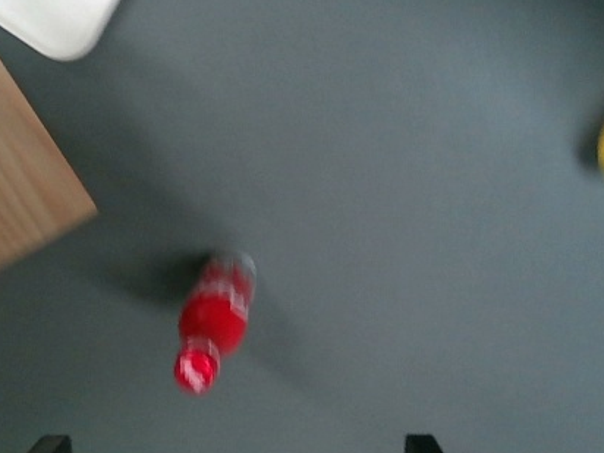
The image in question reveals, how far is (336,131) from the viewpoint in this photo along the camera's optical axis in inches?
20.10

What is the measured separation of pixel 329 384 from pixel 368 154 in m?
0.238

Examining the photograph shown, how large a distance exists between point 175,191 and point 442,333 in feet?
0.966

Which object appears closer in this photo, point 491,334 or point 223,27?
point 223,27

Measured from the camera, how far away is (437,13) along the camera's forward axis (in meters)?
0.487

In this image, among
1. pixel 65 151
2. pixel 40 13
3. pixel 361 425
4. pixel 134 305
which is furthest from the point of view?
pixel 361 425

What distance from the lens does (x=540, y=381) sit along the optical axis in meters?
0.579

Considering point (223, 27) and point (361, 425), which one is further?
point (361, 425)

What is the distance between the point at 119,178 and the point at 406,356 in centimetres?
33.0

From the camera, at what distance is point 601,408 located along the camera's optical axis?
58.8 cm

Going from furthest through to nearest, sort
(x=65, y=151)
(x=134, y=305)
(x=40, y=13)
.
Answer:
(x=134, y=305)
(x=65, y=151)
(x=40, y=13)

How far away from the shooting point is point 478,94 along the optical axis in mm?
505

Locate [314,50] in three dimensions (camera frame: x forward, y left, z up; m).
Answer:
(0.492, -0.010, 0.150)

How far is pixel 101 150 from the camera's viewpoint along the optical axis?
512mm

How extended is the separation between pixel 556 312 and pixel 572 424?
0.131 metres

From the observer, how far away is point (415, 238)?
537mm

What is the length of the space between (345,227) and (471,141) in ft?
0.444

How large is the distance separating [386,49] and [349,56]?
0.031 meters

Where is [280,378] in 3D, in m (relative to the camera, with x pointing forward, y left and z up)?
(0.575, 0.022, -0.157)

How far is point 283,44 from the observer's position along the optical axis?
491mm

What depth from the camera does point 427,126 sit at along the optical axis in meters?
0.511

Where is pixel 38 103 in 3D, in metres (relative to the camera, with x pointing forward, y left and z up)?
(0.500, 0.238, 0.111)
